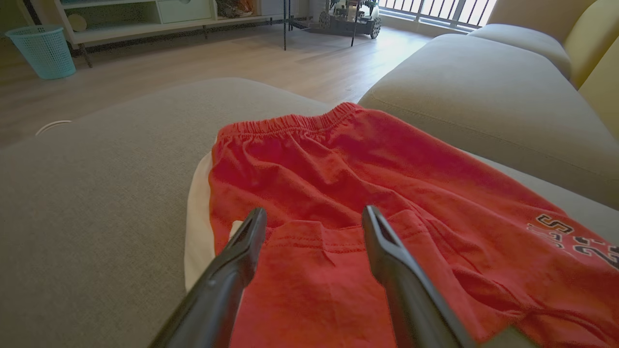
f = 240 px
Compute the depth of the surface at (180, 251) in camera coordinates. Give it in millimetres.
about 174 millimetres

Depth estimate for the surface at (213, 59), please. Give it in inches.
about 64.0 inches

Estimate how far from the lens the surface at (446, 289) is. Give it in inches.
about 5.2 inches

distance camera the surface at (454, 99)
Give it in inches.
about 19.9 inches

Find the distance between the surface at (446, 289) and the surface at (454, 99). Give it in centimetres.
about 49.2 centimetres

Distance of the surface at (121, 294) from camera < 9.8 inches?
yes

